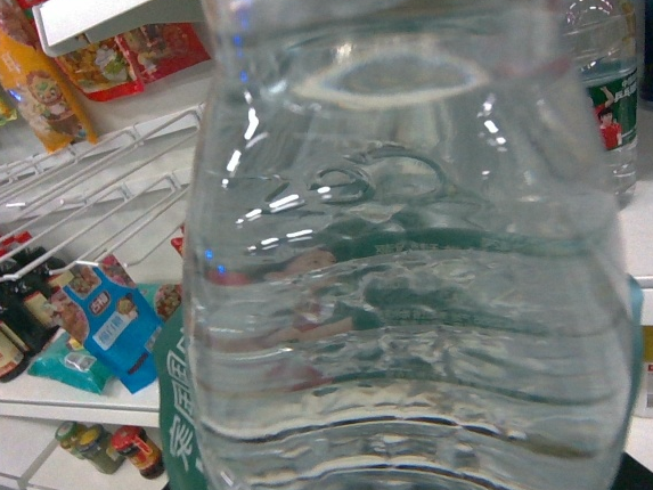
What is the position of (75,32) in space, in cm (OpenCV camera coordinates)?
(-17.8, -15.1, 32.6)

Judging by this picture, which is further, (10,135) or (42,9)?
(10,135)

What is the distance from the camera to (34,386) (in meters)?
0.902

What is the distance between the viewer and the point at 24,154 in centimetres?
97.3

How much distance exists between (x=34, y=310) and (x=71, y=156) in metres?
0.392

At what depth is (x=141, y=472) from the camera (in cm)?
101.0

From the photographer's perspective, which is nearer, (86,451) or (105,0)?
(105,0)

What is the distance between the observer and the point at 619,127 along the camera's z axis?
1.088ft

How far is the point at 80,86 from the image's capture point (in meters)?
0.772

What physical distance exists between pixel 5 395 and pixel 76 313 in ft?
1.348

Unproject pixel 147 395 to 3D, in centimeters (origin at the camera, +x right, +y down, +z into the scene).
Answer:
(-29.7, 25.1, 75.8)

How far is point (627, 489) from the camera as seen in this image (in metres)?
0.073

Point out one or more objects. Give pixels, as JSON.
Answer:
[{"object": "clear ribbed water bottle", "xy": [410, 284]}]

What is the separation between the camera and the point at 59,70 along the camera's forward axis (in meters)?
0.770

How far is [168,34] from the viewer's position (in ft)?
2.088

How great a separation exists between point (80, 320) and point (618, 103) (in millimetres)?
738

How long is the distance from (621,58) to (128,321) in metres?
0.758

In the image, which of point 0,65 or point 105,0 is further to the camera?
point 0,65
